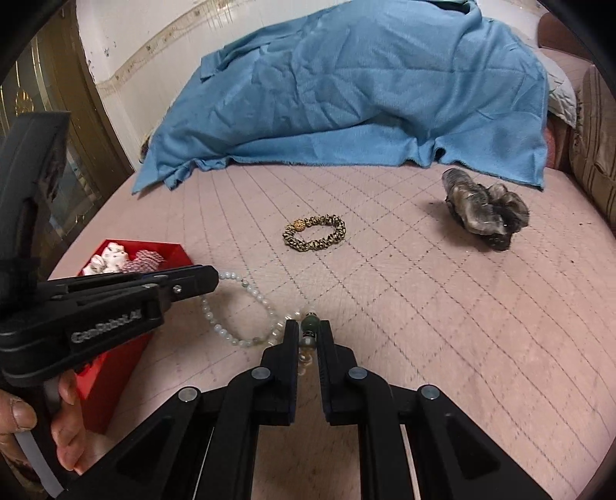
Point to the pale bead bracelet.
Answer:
(231, 307)

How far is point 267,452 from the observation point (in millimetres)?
121

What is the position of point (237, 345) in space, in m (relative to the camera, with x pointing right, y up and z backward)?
(-0.055, -0.067, -0.184)

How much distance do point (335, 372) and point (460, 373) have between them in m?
0.116

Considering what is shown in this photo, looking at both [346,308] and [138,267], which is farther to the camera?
[138,267]

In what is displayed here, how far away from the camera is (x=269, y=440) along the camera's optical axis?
0.416 feet

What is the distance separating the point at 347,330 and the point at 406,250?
0.328 ft

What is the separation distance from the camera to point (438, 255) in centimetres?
20.1

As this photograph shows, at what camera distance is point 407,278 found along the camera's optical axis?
194 mm

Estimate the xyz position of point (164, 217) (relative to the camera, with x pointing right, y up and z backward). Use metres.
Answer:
(-0.258, 0.089, -0.375)

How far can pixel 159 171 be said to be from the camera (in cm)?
51.9

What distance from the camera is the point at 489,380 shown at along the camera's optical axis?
11.6cm

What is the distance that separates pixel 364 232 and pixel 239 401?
0.211m

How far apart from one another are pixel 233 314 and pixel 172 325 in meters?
0.072

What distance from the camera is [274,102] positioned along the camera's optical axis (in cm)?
36.5

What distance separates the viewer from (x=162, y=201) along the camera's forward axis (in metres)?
0.430

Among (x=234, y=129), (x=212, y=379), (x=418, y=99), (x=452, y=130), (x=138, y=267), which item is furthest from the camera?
(x=234, y=129)

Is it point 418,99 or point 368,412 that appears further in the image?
point 418,99
